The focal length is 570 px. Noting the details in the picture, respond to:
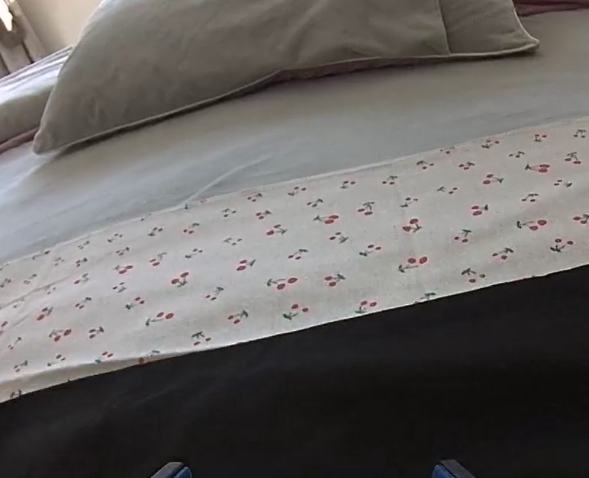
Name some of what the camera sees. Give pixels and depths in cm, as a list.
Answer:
- cherry-print cloth [388, 221]: 35.4 cm
- black pants [465, 373]: 23.0 cm
- grey pillow [281, 8]: 63.0 cm

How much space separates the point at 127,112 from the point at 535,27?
0.529 m

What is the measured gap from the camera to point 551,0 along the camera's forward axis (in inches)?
27.84

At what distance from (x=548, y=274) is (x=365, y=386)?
0.113 meters

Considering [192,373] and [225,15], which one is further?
[225,15]

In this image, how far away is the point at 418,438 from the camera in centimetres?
20.9

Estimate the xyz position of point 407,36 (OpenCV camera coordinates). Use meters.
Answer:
(0.119, -0.223, 0.580)

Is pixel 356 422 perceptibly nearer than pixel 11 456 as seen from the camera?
Yes

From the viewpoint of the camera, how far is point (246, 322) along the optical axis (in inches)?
12.02

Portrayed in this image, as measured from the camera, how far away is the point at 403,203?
0.366 m

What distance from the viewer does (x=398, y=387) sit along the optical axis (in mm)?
236

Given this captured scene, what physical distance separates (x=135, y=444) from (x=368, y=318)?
0.427 feet

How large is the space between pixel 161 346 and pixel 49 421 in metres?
0.076

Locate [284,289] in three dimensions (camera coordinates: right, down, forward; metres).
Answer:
(-0.005, 0.028, 0.322)

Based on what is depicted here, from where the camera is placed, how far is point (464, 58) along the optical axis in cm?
58.2

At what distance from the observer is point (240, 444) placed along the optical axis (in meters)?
0.232

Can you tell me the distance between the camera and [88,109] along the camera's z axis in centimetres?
71.4

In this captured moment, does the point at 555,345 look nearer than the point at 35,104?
Yes
